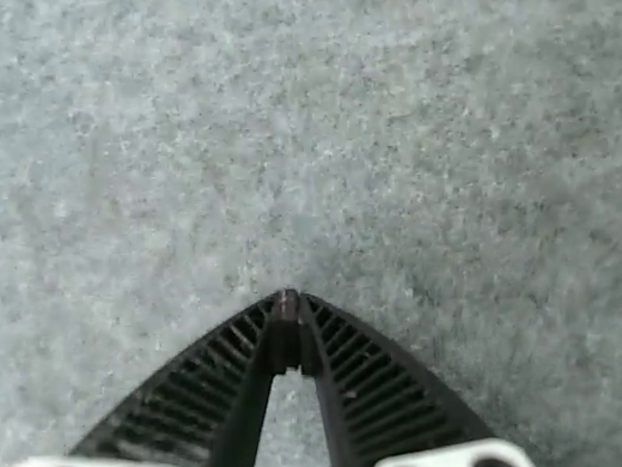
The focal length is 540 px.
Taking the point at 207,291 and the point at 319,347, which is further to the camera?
the point at 207,291

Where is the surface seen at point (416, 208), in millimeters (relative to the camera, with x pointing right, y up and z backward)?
(25, 6, -129)

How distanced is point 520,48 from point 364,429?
0.094m

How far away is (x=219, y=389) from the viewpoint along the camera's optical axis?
9.5 cm

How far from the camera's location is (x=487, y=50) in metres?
0.127

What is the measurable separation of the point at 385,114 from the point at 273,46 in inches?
1.33

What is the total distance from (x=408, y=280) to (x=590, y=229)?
0.138ft

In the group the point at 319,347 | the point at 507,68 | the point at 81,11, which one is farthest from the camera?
the point at 81,11

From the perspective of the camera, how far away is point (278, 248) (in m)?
0.134

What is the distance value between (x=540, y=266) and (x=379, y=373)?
5.1cm

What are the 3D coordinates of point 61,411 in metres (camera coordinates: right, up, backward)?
(-0.064, -0.045, -0.143)

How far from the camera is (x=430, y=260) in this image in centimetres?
12.8

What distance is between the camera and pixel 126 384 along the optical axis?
0.460 feet

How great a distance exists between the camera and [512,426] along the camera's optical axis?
0.404 ft

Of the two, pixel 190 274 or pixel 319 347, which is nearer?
pixel 319 347

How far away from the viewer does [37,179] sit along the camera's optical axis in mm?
147

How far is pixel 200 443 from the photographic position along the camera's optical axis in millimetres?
83

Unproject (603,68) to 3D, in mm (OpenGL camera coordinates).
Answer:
(67, 37, -122)

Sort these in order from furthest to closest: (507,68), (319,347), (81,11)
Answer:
(81,11)
(507,68)
(319,347)

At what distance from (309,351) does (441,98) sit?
6.7 centimetres

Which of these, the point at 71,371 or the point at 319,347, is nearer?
the point at 319,347

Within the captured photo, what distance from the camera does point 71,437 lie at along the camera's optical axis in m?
0.142

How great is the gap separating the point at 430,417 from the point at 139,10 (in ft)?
0.405
